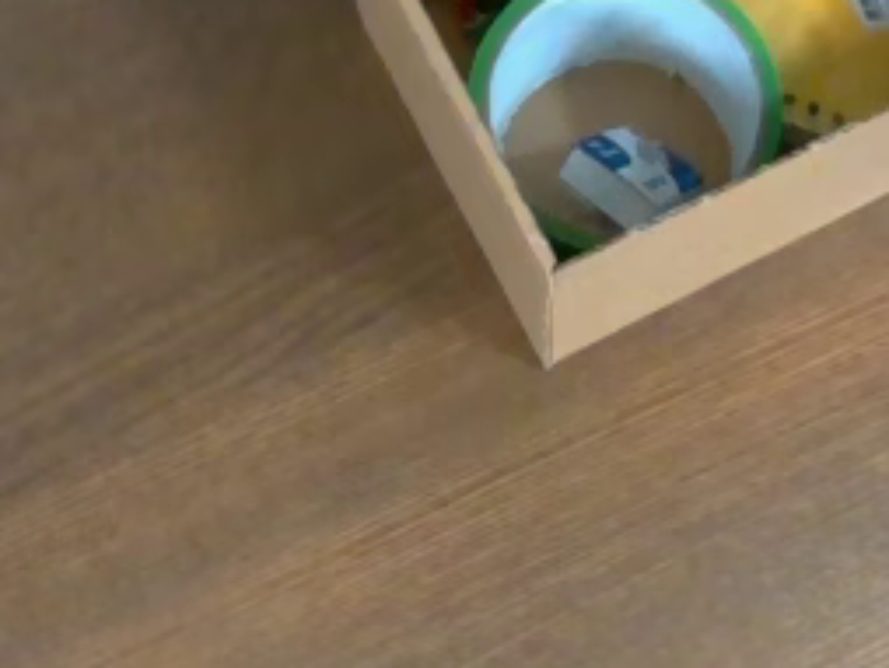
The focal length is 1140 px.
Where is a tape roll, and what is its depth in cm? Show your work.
Position in the image: (610, 12)
Opposite edges: (482, 44), (777, 80)
Apparent size = √((777 − 482)² + (80 − 44)²) = 297 px
Actual size ≈ 8.5 cm
Distance from the camera = focal length × actual size / apparent size = 1140 × 8.5 / 297 = 32.6 cm
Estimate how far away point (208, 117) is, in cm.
37.3
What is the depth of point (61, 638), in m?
0.35
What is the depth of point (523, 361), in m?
0.36
